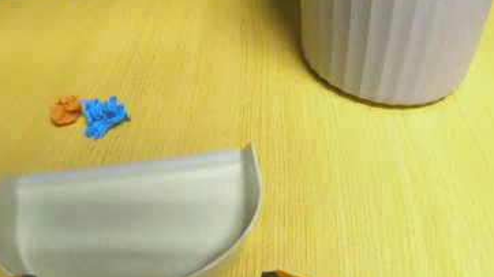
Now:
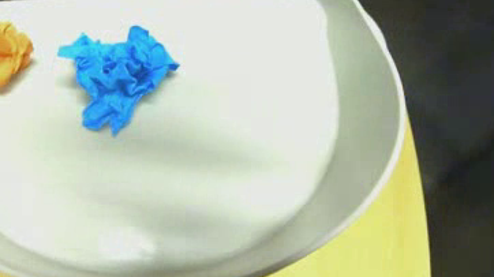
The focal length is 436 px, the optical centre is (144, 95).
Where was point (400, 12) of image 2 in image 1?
out of view
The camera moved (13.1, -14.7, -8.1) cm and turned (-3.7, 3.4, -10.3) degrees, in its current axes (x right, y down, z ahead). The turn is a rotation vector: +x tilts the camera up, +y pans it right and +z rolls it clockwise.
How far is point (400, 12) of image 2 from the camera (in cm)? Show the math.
Same point in image 1: out of view, so can't triangulate
Estimated depth: about 45.8 cm
